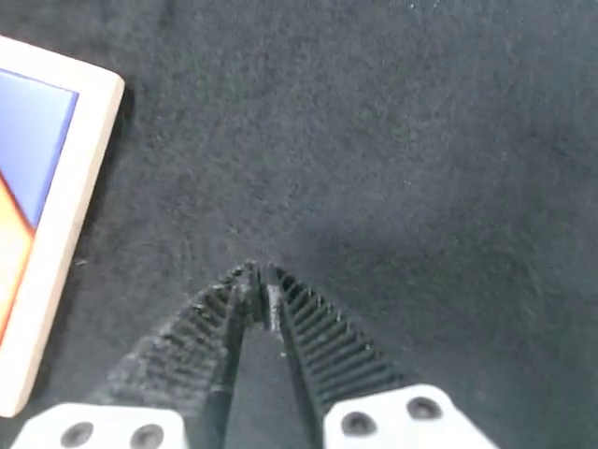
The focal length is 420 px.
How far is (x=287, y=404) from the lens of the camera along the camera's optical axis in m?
0.157

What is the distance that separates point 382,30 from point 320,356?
129 millimetres

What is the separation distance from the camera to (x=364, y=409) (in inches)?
2.97

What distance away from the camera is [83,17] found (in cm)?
15.3

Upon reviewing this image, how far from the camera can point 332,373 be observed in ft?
0.280

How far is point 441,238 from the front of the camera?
0.540 feet

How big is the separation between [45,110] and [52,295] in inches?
2.51

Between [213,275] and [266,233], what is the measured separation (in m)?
0.025

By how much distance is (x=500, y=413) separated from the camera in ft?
0.543

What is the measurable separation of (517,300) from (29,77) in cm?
19.8

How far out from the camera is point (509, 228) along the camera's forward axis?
16.8 centimetres

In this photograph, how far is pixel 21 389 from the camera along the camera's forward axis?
0.146 meters

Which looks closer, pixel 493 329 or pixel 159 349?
pixel 159 349

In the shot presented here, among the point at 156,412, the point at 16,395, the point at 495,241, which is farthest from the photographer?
the point at 495,241

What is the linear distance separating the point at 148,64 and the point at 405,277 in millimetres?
124

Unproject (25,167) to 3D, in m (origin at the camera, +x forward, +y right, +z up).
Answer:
(0.147, -0.092, 0.017)

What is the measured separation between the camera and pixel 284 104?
16.0cm

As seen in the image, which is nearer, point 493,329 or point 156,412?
point 156,412

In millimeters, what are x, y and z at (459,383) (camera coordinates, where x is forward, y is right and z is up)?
(164, 64, -64)

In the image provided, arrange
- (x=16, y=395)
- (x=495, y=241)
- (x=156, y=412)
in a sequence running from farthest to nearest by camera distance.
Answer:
1. (x=495, y=241)
2. (x=16, y=395)
3. (x=156, y=412)

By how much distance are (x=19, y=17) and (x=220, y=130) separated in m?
0.081

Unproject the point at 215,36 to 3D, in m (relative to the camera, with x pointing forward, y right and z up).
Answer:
(0.158, -0.029, 0.067)

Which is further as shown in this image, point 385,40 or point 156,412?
point 385,40
